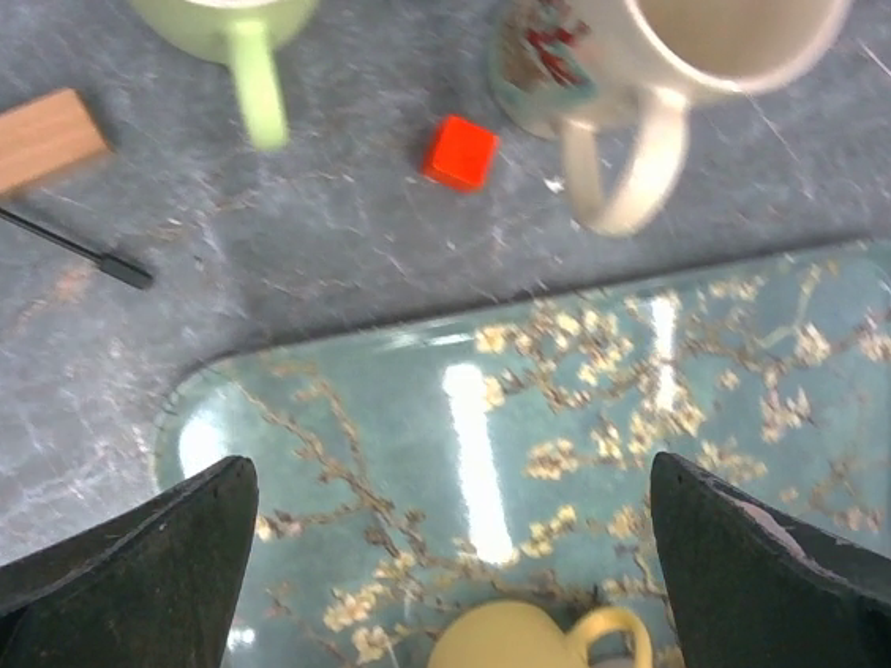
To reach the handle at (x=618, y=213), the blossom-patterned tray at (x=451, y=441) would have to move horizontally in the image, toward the right.
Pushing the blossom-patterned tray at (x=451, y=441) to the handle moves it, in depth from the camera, closer
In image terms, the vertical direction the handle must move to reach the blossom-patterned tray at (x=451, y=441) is down.
